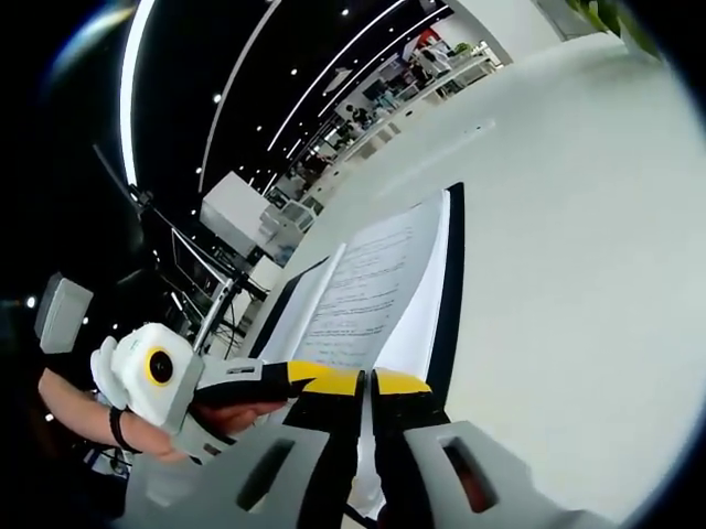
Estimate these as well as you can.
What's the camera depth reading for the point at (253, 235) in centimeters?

406

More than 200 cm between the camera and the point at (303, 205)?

Yes

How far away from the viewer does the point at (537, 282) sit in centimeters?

10

